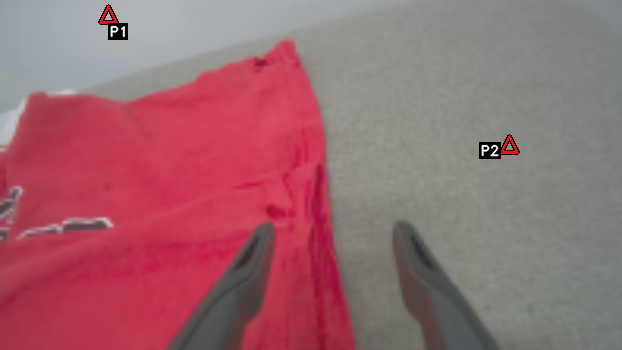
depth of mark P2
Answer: 171 mm
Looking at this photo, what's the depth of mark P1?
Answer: 436 mm
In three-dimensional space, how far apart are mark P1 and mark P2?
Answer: 544 mm
